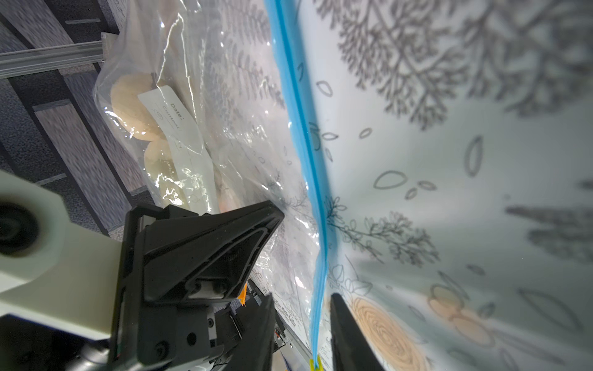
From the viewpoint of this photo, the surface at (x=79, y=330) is 10.2 centimetres away.
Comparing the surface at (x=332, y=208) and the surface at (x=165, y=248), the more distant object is the surface at (x=165, y=248).
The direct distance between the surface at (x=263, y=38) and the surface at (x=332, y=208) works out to 6.8 centimetres.
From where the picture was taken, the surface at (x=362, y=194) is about 7.2 centimetres away.
